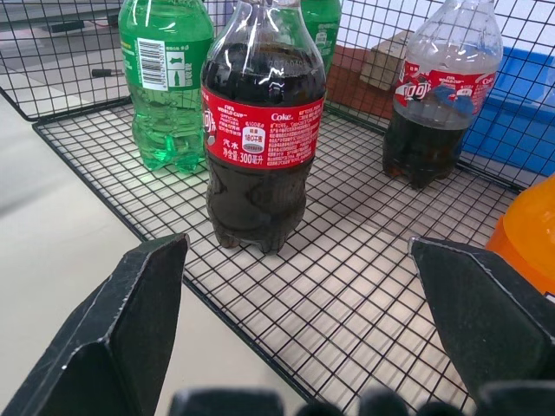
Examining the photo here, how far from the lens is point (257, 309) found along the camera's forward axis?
195 mm

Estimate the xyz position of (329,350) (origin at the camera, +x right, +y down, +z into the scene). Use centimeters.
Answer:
(2.9, 7.6, 18.0)

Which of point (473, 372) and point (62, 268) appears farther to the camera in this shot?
point (62, 268)

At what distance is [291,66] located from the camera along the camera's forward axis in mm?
163

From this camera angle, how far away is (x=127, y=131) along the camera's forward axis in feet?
1.107

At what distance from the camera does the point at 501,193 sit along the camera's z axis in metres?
0.305

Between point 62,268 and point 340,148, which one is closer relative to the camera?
point 62,268

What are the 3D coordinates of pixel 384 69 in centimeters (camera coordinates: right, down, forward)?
(11.9, -14.8, 36.5)

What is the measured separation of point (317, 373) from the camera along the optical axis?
17.0 cm

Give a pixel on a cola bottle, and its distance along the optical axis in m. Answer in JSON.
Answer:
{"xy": [261, 130], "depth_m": 0.169}

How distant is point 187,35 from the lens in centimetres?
22.2

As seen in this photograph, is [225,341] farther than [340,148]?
No

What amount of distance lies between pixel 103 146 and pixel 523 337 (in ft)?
1.095

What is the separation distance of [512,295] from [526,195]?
0.115 meters

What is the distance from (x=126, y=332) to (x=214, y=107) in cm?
13.2

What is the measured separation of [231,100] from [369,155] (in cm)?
21.1

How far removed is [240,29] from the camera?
6.32 inches

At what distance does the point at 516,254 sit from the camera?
0.150 metres
